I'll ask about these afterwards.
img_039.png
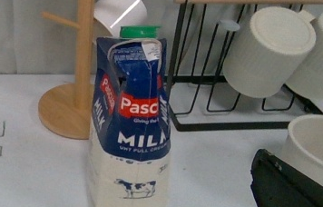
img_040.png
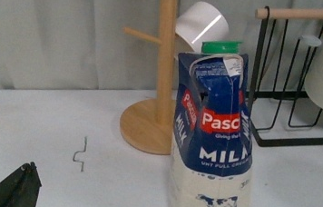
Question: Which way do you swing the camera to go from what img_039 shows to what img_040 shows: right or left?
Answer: left

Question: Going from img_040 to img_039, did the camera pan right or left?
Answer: right

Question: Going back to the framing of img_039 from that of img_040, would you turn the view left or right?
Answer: right

